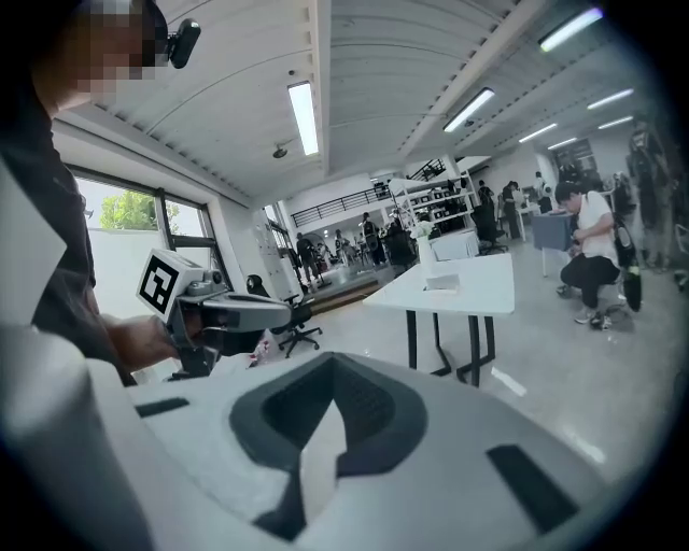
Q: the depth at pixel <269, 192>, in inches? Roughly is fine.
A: 129 inches.
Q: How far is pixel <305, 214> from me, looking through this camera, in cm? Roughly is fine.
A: 501 centimeters.
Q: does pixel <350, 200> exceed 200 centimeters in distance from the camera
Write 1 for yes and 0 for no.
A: 1
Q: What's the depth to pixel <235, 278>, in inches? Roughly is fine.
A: 92 inches.
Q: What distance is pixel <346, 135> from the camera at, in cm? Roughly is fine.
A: 223 centimeters.
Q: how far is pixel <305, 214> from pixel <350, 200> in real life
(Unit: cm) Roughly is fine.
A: 153 centimeters.
